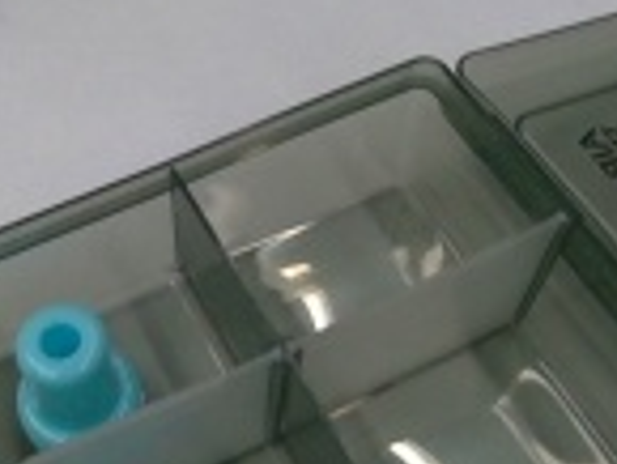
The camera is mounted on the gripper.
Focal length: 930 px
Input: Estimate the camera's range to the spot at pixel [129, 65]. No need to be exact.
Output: Around 27 centimetres.
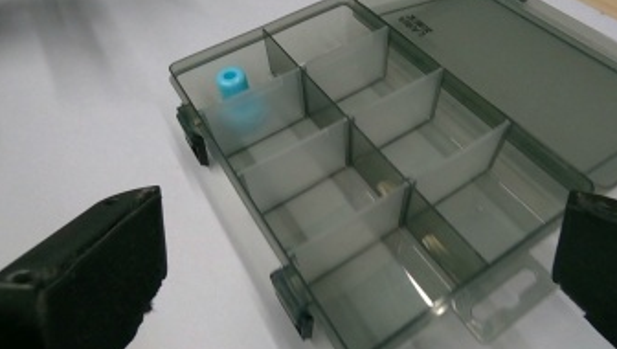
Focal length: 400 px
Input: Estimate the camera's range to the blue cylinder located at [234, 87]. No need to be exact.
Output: Around 23 centimetres.
